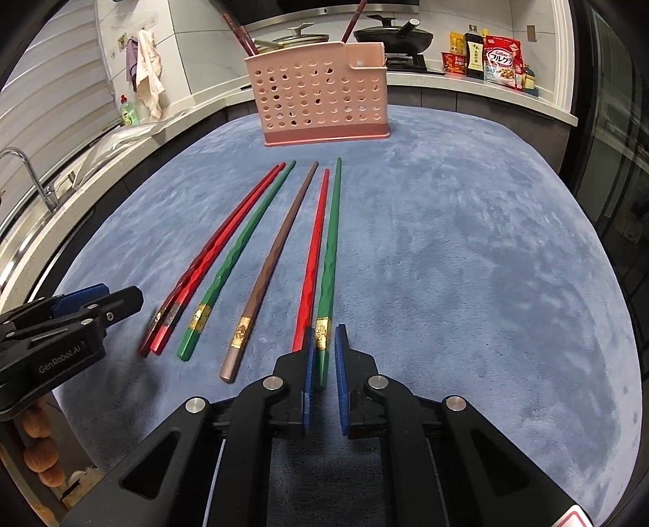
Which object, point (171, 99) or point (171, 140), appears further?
point (171, 99)

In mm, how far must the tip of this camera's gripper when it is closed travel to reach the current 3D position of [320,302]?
27

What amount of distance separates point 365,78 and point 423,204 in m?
0.20

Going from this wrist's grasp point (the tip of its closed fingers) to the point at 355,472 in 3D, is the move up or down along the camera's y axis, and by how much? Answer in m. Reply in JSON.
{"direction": "down", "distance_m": 0.054}

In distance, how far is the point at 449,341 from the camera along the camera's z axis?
12.3 centimetres

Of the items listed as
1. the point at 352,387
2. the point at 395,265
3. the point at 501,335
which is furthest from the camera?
the point at 395,265

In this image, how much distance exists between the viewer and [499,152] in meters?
0.27

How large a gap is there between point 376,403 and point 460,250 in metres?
0.14

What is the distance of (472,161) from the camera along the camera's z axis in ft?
0.82

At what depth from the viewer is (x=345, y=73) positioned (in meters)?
0.24

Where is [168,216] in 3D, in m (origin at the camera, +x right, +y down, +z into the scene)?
(-0.183, -0.065, 0.246)

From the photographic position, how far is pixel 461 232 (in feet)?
0.57

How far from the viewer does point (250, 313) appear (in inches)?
5.69

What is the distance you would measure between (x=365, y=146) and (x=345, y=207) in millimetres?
142

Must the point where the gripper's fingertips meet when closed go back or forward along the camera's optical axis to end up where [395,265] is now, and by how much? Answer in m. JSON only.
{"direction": "forward", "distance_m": 0.033}

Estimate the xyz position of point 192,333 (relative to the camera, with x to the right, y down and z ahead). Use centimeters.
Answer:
(-8.4, 3.8, 13.9)

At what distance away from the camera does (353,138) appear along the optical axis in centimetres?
31.3

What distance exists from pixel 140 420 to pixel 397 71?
0.98 metres

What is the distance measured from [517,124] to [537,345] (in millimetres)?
902

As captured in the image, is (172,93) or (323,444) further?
(172,93)

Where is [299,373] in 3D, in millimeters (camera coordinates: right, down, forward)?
(-9, 35, 83)

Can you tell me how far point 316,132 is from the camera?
12.35 inches

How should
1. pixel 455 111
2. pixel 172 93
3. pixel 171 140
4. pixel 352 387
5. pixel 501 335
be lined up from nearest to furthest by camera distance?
pixel 352 387 < pixel 501 335 < pixel 171 140 < pixel 455 111 < pixel 172 93

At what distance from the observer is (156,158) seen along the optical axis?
0.50 meters

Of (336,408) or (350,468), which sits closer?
(350,468)

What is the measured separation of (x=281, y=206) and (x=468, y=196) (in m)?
0.18

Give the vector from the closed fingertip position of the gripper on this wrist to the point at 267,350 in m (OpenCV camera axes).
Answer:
(-0.034, 0.007, 0.004)
